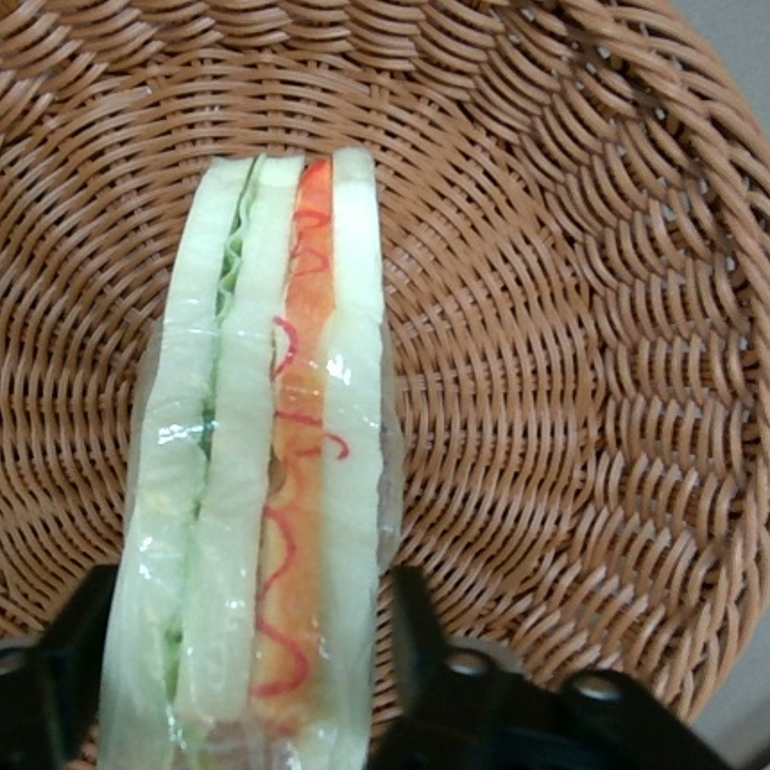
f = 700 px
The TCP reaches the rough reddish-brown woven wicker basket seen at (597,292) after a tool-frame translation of 100 mm right, 68 mm up and 62 mm forward.
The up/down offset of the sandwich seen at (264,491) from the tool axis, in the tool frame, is 35 mm up.
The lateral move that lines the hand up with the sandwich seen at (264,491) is 3 mm right.
